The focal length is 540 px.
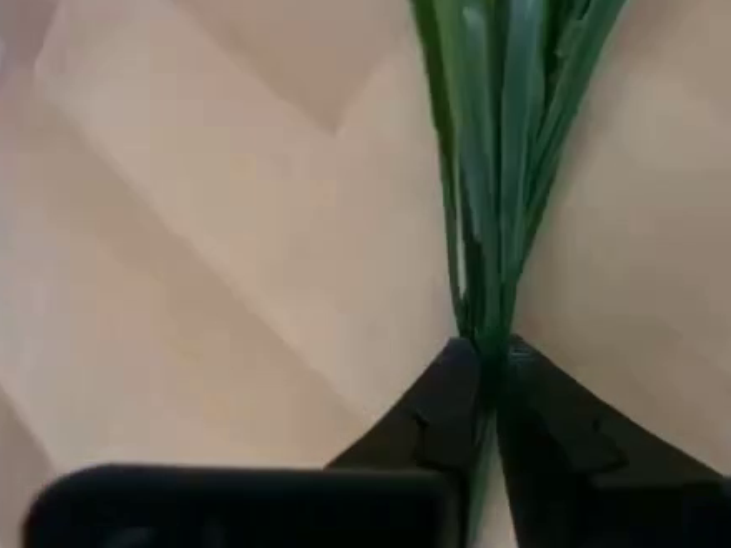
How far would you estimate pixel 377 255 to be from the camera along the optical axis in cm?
11.3

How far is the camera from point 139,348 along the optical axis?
0.485 ft

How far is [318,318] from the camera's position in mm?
121

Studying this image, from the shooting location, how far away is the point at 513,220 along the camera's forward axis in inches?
3.81

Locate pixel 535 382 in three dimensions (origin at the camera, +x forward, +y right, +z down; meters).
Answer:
(0.082, 0.027, 0.017)

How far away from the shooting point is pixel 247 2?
12.1cm

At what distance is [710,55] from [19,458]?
0.690 feet

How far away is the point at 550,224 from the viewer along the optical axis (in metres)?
0.096

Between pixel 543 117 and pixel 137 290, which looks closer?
pixel 543 117

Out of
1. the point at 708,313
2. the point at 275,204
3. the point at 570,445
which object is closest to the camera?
the point at 570,445

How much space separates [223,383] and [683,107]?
11.5 cm

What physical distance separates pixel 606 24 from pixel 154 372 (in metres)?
0.131

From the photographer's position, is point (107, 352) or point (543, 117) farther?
point (107, 352)

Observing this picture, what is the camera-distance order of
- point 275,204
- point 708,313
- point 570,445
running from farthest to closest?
point 275,204
point 708,313
point 570,445

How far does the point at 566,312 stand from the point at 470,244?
0.022 meters

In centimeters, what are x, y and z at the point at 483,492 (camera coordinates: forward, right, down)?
(10.6, 2.4, 4.4)

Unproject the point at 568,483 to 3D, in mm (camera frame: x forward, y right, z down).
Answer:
(59, 23, 24)

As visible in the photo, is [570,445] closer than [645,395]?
Yes

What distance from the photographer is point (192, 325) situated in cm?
13.8

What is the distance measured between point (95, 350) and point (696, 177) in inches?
5.98

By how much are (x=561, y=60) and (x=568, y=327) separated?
4.7 cm

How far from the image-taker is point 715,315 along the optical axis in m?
0.085

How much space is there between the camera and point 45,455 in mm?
171
